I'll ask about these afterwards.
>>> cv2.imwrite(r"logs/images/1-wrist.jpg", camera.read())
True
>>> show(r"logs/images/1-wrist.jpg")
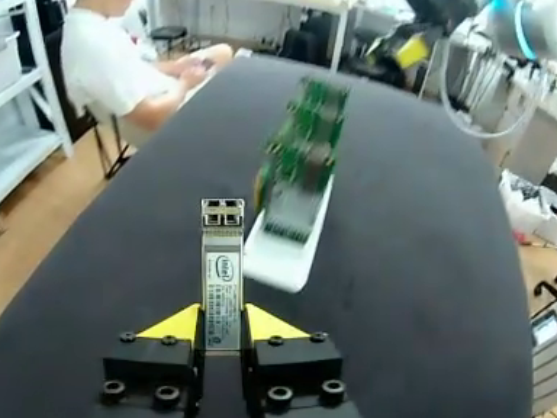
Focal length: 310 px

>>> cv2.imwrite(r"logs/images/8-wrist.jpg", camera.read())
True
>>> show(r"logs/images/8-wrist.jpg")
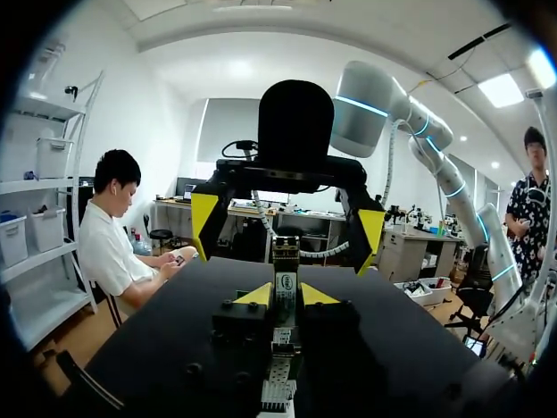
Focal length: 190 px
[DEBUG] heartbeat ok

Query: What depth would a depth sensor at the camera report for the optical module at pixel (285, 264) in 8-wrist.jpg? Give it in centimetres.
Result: The camera's distance to the optical module at pixel (285, 264) in 8-wrist.jpg comes out to 9.9 cm.
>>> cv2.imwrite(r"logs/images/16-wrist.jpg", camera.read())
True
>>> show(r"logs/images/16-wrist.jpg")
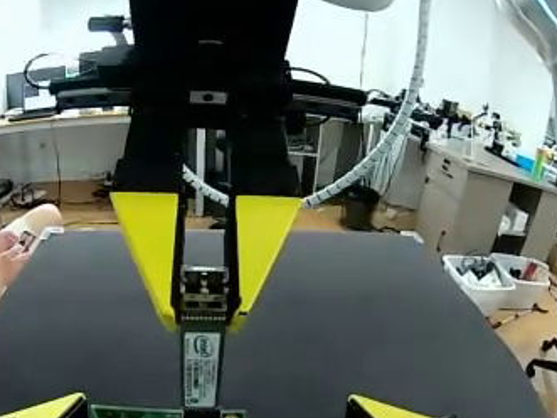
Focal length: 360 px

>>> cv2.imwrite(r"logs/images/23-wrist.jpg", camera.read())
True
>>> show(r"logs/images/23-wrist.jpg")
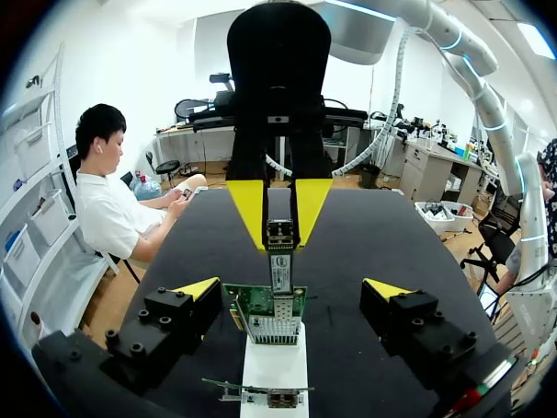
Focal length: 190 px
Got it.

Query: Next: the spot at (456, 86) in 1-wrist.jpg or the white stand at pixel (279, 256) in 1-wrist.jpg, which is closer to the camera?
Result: Between the spot at (456, 86) in 1-wrist.jpg and the white stand at pixel (279, 256) in 1-wrist.jpg, the one that comes first in depth is the white stand at pixel (279, 256) in 1-wrist.jpg.
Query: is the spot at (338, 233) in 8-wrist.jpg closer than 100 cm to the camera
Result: no
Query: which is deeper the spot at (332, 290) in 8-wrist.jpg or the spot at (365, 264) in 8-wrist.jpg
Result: When the spot at (332, 290) in 8-wrist.jpg and the spot at (365, 264) in 8-wrist.jpg are compared by camera distance, the farther is the spot at (332, 290) in 8-wrist.jpg.
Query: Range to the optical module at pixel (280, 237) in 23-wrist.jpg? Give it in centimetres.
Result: The optical module at pixel (280, 237) in 23-wrist.jpg lies at roughly 12.3 cm from the camera.
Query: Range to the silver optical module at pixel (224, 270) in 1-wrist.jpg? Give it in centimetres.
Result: The photo places the silver optical module at pixel (224, 270) in 1-wrist.jpg at a depth of 11.5 cm.
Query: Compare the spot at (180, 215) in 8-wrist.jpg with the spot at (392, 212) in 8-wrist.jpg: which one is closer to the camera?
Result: Between the spot at (180, 215) in 8-wrist.jpg and the spot at (392, 212) in 8-wrist.jpg, the one more in the foreground is the spot at (392, 212) in 8-wrist.jpg.
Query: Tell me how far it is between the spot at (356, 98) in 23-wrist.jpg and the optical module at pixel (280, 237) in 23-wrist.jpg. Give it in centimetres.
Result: The distance from the spot at (356, 98) in 23-wrist.jpg to the optical module at pixel (280, 237) in 23-wrist.jpg is 308.4 cm.
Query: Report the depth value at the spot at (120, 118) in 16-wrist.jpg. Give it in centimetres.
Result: The spot at (120, 118) in 16-wrist.jpg sits 208.7 cm from the camera.
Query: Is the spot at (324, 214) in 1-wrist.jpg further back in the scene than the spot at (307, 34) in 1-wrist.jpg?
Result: no
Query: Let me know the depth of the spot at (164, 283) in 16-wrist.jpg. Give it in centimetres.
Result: Looking through the camera, the spot at (164, 283) in 16-wrist.jpg is about 11.8 cm away.
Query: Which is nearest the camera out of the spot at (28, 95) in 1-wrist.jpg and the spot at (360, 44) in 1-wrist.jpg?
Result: Depth-wise, of the spot at (28, 95) in 1-wrist.jpg and the spot at (360, 44) in 1-wrist.jpg, the nearer is the spot at (28, 95) in 1-wrist.jpg.
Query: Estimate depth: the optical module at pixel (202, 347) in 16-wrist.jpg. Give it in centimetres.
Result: In camera coordinates, the optical module at pixel (202, 347) in 16-wrist.jpg has a depth of 11.4 cm.
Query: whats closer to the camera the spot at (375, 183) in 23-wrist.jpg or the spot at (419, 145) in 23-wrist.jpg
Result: Measured from the camera, the closer of the spot at (375, 183) in 23-wrist.jpg and the spot at (419, 145) in 23-wrist.jpg is the spot at (419, 145) in 23-wrist.jpg.
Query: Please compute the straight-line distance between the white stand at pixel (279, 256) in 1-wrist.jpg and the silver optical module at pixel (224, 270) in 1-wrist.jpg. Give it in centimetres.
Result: A string stretched from the white stand at pixel (279, 256) in 1-wrist.jpg to the silver optical module at pixel (224, 270) in 1-wrist.jpg would measure 24.3 cm.
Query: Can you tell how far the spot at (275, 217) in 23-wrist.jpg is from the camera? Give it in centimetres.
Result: Measured from the camera, the spot at (275, 217) in 23-wrist.jpg is 46.7 cm away.
